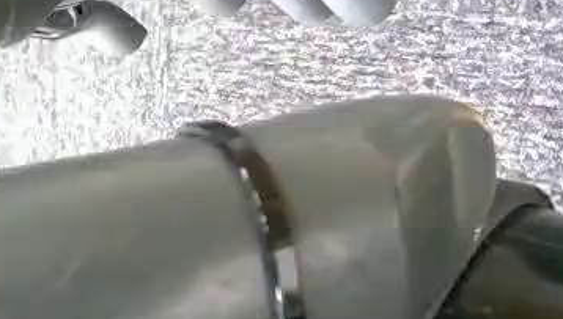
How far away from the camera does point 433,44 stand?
0.64 meters

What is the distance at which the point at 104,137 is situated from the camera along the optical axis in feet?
2.95

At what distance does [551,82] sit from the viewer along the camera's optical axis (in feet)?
1.93

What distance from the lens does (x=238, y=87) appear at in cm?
77.2

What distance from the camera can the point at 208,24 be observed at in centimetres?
78.9

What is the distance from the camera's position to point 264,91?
75.2 centimetres

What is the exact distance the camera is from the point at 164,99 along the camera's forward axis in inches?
32.94

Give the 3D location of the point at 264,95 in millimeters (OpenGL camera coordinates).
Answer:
(-20, 71, -753)

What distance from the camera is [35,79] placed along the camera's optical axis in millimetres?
979

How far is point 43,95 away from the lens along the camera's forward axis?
965 millimetres
